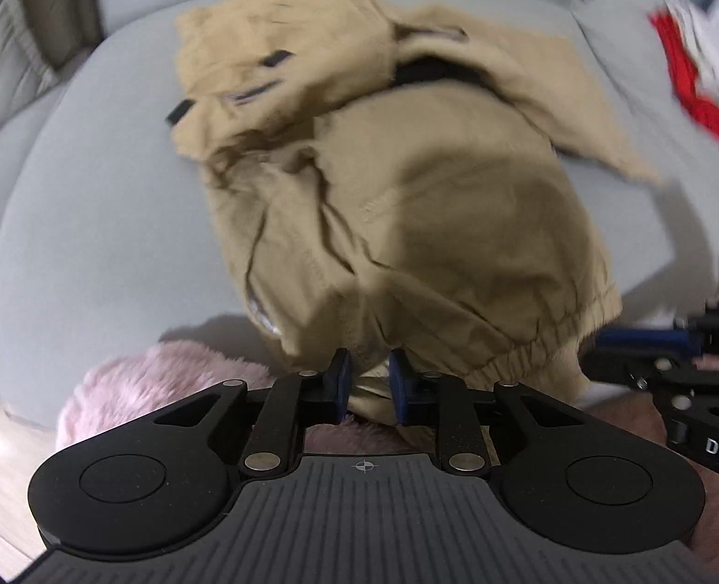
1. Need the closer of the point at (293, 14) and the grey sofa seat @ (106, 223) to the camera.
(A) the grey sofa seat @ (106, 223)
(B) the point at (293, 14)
(A) the grey sofa seat @ (106, 223)
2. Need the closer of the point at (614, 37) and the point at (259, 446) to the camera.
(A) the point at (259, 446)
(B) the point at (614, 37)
(A) the point at (259, 446)
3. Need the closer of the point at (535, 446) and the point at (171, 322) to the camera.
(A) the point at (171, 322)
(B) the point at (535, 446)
(B) the point at (535, 446)
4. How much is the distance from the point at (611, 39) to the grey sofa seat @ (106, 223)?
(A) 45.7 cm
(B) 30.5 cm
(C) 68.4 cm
(C) 68.4 cm
